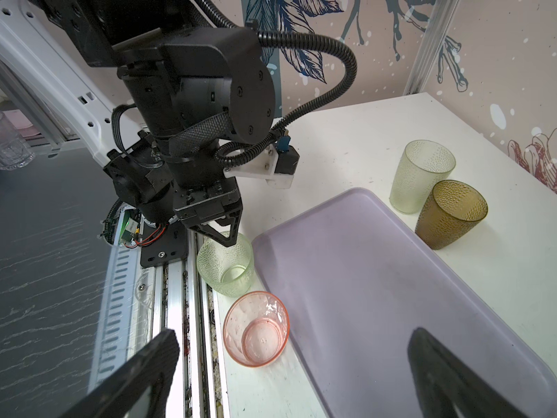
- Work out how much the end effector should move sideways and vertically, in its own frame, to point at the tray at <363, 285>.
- Right 4.4 inches, down 7.2 inches
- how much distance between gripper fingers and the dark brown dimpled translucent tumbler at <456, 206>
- 16.0 inches
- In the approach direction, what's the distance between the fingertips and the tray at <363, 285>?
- 8.4 inches
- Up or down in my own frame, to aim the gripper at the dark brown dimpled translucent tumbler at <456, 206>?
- Down
